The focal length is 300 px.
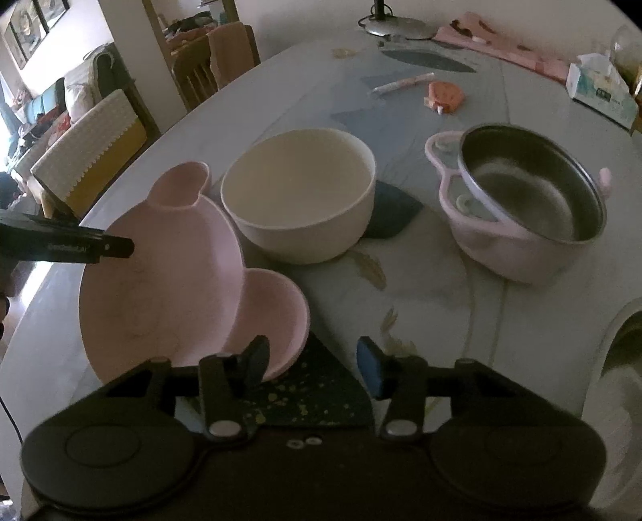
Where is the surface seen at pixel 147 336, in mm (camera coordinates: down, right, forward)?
(53, -138, 214)

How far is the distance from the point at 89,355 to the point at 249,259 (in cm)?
15.6

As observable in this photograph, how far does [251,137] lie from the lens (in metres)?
0.342

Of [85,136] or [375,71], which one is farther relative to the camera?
[85,136]

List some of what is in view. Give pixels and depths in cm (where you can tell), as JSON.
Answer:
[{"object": "steel bowl", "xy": [533, 184], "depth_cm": 19.6}, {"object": "orange pouch", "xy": [445, 93], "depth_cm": 32.8}, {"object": "tube", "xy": [401, 83], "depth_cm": 36.4}, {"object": "tissue box", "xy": [602, 90]}, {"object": "cream bowl", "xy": [299, 192], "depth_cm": 25.4}, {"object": "pink holder", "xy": [493, 249], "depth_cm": 16.7}]

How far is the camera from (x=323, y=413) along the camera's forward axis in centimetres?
17.3

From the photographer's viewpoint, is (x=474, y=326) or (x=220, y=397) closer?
(x=220, y=397)

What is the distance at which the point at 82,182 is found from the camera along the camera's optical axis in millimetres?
1252

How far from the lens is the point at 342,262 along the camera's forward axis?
229 millimetres

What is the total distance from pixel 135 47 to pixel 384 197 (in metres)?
2.035

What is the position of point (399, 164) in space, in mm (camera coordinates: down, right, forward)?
(-109, 84, 279)

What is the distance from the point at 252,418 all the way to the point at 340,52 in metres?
0.629

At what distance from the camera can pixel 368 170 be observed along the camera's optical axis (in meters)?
0.206

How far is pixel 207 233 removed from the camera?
0.798ft

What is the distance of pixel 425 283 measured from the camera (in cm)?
20.9

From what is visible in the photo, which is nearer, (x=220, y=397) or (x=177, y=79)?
(x=220, y=397)

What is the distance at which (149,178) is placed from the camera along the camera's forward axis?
0.336m

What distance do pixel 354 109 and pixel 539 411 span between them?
1.264 ft
